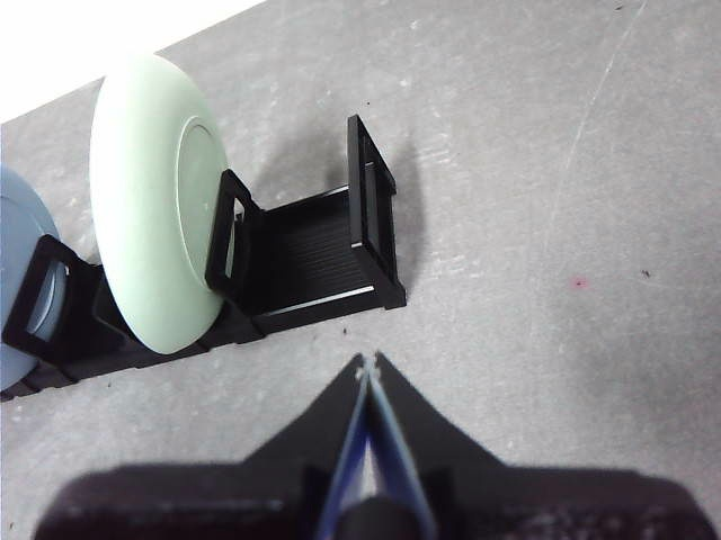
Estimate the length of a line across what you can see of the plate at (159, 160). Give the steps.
Physical size: about 17.6 cm
Opposite edges: (151, 348), (162, 58)
Size in pixels = sqrt((162 - 151)^2 + (348 - 58)^2) = 290 px
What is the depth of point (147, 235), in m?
0.27
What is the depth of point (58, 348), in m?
0.44
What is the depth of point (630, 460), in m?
0.26
